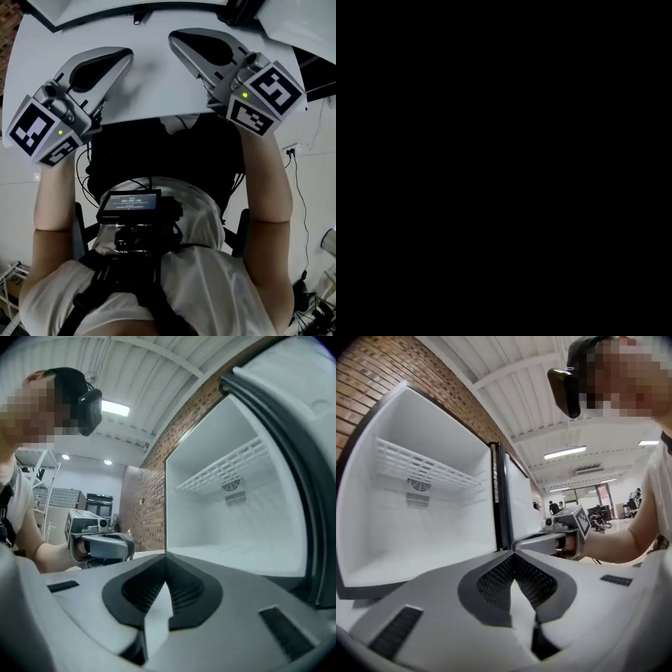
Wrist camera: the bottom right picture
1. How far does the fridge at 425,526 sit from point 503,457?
They're about 38.4 cm apart.
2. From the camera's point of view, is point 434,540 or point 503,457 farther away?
Point 503,457 is further.
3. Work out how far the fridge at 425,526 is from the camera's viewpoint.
About 27.7 cm from the camera.
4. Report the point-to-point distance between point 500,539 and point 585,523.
Somewhere around 26.6 cm.
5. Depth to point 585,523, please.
Its depth is about 18.6 cm.
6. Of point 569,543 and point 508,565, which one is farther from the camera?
It's point 569,543.
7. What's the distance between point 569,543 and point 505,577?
Estimated: 17.1 cm.
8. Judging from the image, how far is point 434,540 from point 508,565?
Just about 32.2 cm.
